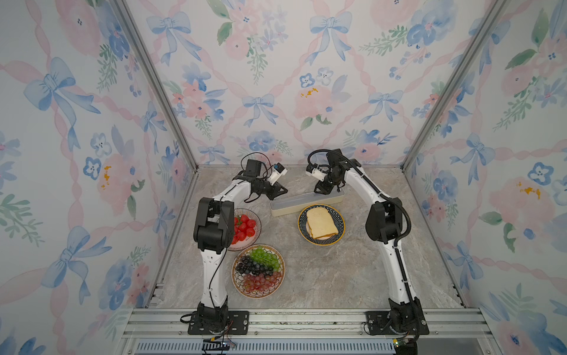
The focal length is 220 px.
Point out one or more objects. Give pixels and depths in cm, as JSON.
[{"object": "black grapes", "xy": [246, 265], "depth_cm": 84.9}, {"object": "red grapes", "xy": [260, 282], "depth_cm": 80.6}, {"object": "patterned fruit plate", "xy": [237, 280], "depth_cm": 83.2}, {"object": "green grapes", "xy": [260, 255], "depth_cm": 88.0}]
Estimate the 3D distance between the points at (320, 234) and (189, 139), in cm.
80.9
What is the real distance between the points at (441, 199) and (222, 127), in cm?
107.0
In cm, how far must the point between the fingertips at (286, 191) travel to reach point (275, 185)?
11.2
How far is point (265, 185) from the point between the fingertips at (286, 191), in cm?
13.0
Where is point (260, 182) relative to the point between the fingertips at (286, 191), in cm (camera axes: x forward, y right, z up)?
-10.4, -10.7, 3.9
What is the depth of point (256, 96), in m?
0.96
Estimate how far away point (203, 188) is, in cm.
114.1
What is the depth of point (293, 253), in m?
0.92
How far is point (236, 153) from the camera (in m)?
1.21
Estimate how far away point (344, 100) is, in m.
0.98
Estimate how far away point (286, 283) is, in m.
0.85
